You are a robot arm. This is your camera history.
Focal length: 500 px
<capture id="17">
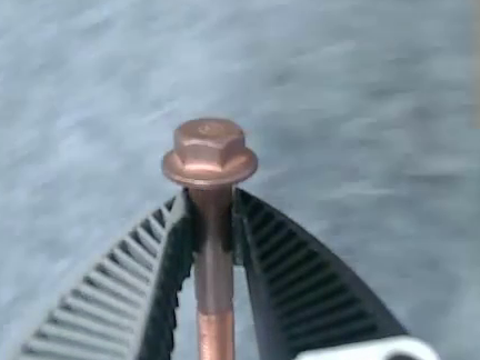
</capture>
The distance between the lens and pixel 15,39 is 17.2 cm.
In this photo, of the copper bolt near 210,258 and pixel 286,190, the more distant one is pixel 286,190.
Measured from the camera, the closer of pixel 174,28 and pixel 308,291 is pixel 308,291.
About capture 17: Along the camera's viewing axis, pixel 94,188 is 17.5 cm out.
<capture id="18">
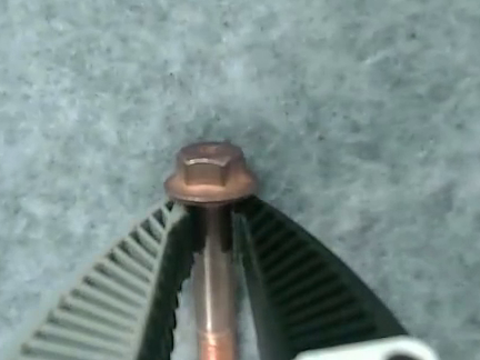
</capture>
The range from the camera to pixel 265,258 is 10.2 cm.
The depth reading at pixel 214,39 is 11.0 cm.
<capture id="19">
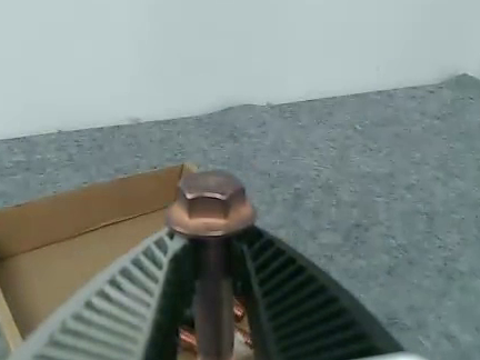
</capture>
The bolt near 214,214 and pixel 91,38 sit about 38.5 cm from each other.
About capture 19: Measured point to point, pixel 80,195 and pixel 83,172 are 8.4 cm apart.
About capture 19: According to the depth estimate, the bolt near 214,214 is 11.4 cm from the camera.
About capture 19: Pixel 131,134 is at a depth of 49.0 cm.
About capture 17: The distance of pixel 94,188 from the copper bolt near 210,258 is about 6.9 cm.
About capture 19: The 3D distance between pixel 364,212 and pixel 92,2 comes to 29.5 cm.
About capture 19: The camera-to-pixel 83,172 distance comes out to 44.4 cm.
